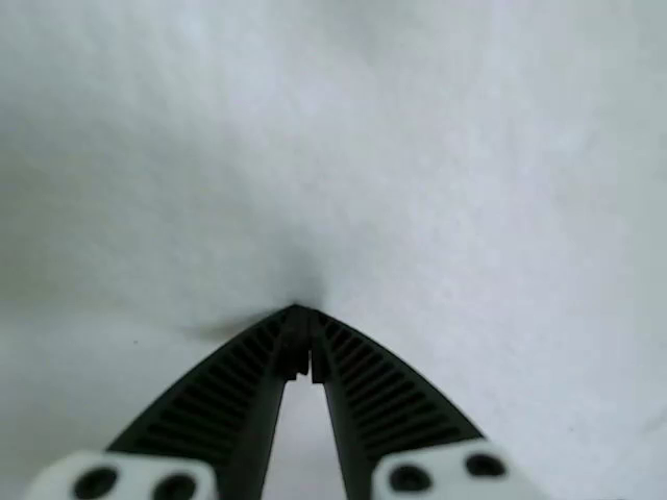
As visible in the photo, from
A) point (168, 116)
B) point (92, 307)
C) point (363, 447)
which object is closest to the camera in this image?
point (363, 447)

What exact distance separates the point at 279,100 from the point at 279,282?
54 millimetres

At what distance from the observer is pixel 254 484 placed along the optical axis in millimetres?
92

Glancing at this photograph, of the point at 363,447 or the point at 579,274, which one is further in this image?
the point at 579,274

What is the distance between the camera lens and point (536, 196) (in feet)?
0.469

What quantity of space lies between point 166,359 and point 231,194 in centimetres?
6.2

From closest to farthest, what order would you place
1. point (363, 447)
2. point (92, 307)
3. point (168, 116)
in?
point (363, 447)
point (168, 116)
point (92, 307)

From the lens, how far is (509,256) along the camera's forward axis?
6.06 inches

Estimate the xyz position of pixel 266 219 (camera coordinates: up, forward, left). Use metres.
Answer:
(0.008, 0.131, 0.019)

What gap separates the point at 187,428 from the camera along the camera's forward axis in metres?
0.088

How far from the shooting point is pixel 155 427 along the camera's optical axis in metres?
0.089

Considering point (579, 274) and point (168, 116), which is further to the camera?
point (579, 274)

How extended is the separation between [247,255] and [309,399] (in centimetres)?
6.5

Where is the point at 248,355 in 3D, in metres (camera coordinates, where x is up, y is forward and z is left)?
(-0.025, 0.109, 0.020)

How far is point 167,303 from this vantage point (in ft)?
0.461

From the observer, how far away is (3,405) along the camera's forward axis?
147 millimetres

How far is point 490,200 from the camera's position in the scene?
0.141m

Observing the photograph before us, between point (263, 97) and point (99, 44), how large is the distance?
3.7 cm

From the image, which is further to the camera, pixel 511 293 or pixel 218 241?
pixel 511 293

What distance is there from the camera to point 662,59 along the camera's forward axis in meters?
0.126

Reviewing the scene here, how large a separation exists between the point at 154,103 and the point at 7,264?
2.38 inches

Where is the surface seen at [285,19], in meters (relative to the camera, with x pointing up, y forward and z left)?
(0.052, 0.106, 0.011)

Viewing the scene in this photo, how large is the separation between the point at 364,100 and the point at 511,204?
0.058 meters
